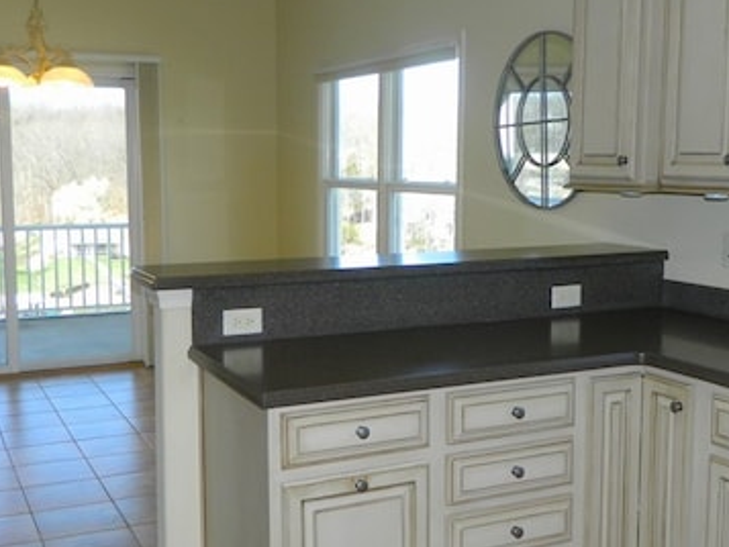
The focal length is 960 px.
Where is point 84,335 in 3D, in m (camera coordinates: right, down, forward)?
(-1.98, 0.44, 6.85)

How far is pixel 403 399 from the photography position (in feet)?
7.95

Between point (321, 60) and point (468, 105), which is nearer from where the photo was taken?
point (468, 105)

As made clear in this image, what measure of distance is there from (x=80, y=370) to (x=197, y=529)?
4.03 meters

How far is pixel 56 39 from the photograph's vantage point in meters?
6.24

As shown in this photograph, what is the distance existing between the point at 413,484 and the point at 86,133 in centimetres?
478

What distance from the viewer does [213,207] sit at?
6768 mm

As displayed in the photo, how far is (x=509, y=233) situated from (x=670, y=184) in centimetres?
149

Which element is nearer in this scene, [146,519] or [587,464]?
[587,464]

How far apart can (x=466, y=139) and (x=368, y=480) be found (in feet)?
8.41

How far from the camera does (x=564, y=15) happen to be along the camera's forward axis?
3.93 m

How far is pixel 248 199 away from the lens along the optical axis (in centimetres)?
687

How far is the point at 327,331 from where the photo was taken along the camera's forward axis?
2933 mm

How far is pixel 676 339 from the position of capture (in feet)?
9.45

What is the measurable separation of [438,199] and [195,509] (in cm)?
257

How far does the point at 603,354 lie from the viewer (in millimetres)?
2682

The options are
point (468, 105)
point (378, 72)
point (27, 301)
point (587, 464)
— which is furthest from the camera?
point (27, 301)

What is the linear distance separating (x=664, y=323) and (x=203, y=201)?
4191 mm

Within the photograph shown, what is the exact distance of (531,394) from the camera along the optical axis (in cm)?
260

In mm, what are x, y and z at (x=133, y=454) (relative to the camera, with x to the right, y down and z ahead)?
(-1124, 881, 4712)

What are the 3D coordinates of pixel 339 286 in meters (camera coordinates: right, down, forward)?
(-0.07, 0.04, 2.93)

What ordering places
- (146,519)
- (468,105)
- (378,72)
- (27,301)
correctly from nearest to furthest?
1. (146,519)
2. (468,105)
3. (378,72)
4. (27,301)

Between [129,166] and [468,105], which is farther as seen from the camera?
[129,166]
